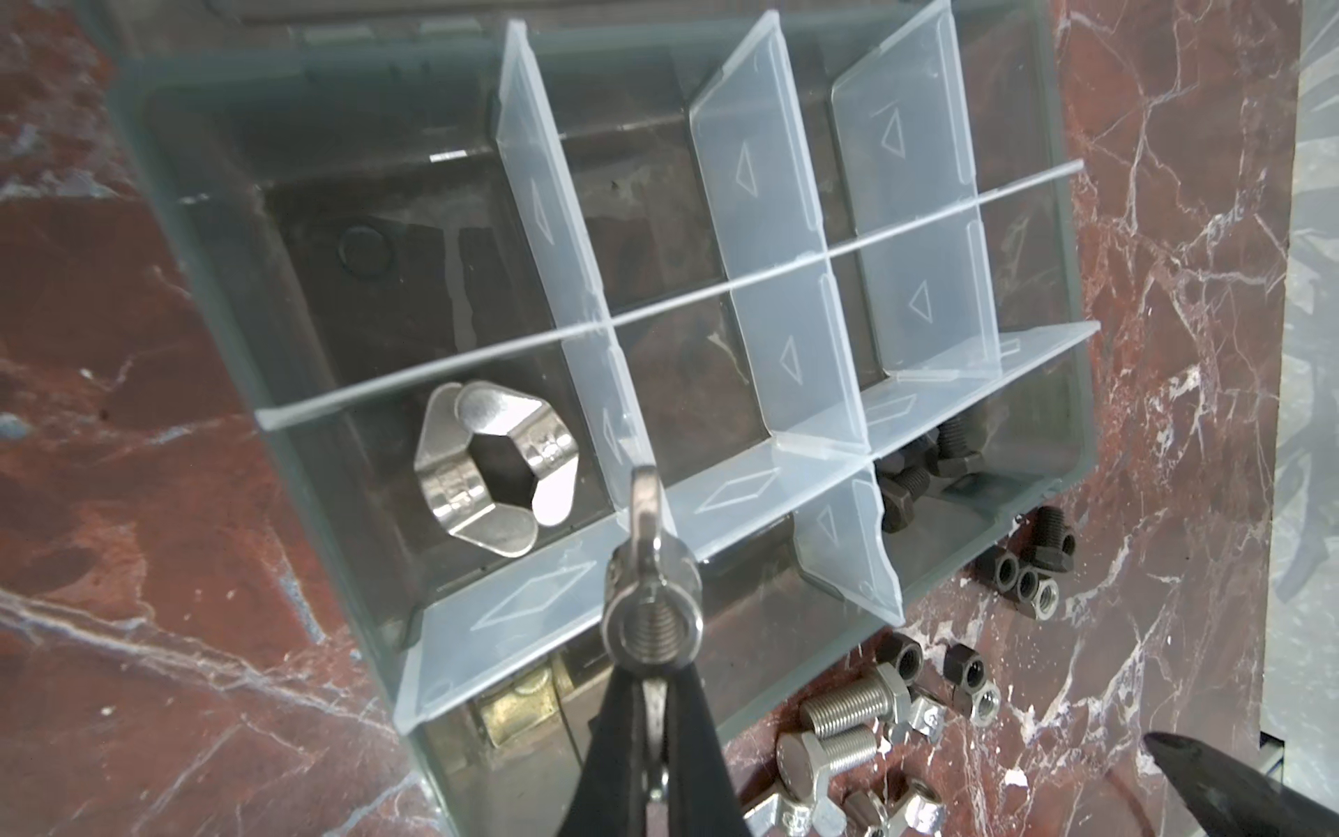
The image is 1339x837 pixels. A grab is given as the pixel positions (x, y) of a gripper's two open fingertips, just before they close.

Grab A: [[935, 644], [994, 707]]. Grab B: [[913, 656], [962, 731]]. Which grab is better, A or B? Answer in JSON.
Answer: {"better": "A", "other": "slips"}

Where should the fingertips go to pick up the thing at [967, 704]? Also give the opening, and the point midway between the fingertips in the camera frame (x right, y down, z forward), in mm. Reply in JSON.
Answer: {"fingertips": [[939, 716], [985, 651]], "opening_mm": 46, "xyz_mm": [171, 144, 271]}

